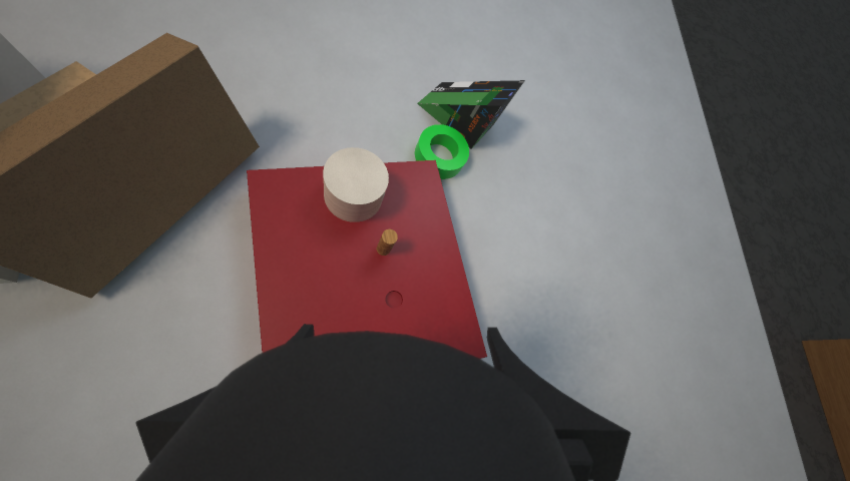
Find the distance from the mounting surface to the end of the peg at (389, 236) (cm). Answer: 3.1
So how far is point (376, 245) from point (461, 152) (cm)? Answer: 14.7
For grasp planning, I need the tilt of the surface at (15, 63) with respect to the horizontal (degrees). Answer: 90
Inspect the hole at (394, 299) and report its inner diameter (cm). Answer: 1.4
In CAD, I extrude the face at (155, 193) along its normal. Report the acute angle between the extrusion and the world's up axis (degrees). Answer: 72
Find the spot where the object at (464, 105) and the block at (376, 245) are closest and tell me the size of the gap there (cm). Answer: 6.9
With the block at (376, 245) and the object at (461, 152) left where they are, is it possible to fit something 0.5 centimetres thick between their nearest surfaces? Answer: No.
